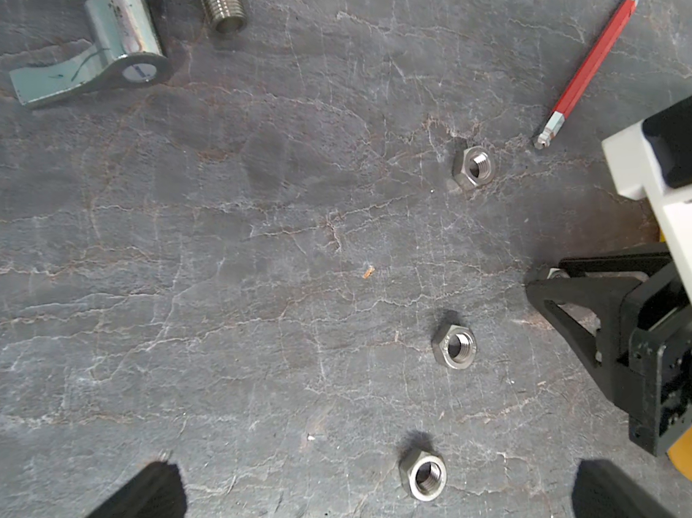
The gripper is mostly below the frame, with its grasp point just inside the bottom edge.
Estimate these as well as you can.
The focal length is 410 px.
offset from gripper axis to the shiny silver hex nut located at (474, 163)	right 6.7 cm, up 1.9 cm
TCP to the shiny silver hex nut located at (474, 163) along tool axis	20.1 cm
